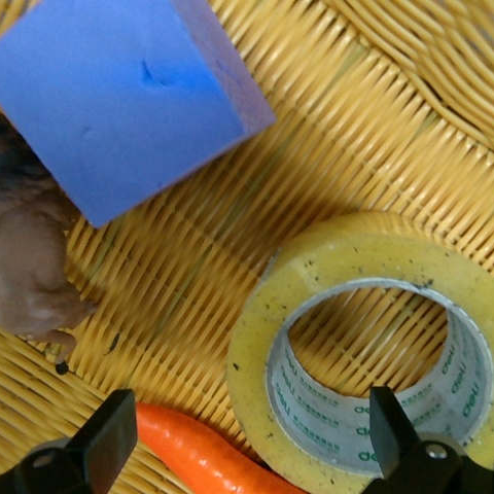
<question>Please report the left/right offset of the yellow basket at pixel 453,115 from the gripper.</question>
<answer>7.6 centimeters right, roughly.</answer>
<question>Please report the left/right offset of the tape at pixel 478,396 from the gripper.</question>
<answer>8.0 centimeters right, roughly.</answer>
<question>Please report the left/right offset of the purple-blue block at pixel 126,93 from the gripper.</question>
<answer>3.1 centimeters left, roughly.</answer>
